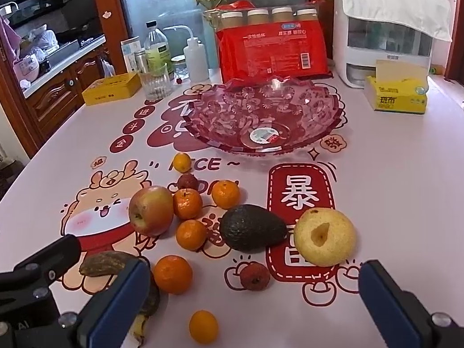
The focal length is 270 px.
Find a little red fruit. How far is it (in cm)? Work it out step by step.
Location: (253, 275)
Endpoints: (240, 276), (270, 276)
Size in the image = 270 - 240 = 30 px
Real size ≈ 3.3 cm
Distance = focal length · real size / size in the image = 270 · 3.3 / 30 = 29.7 cm
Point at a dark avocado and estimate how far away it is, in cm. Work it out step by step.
Location: (248, 227)
Endpoints: (222, 237), (279, 217)
Size in the image = √((279 - 222)² + (237 - 217)²) = 60 px
Real size ≈ 7.2 cm
Distance = focal length · real size / size in the image = 270 · 7.2 / 60 = 32.4 cm
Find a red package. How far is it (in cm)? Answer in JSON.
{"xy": [281, 49], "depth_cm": 62.2}
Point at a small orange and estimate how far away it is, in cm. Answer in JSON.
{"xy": [172, 271], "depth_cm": 28.3}
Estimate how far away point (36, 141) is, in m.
1.13
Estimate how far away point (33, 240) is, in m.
0.36
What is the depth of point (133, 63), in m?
0.77
